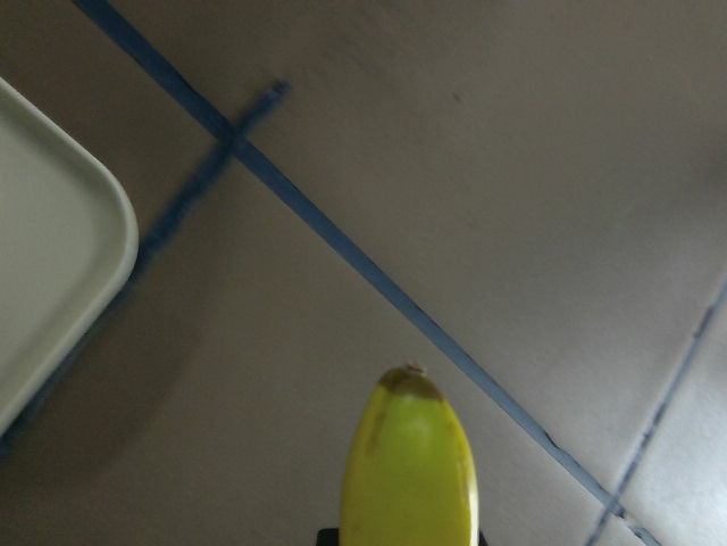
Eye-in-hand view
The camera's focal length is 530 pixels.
**Work out whether the surface at <487, 166> or the surface at <174, 77> is the more distant one.**
surface at <487, 166>

**How far off is the surface at <144, 270> from the surface at <252, 390>, in inches? Number only.**
2.9

**Can you tell how far the surface at <542, 308> is from the camera, in inches? Number only.**
12.7

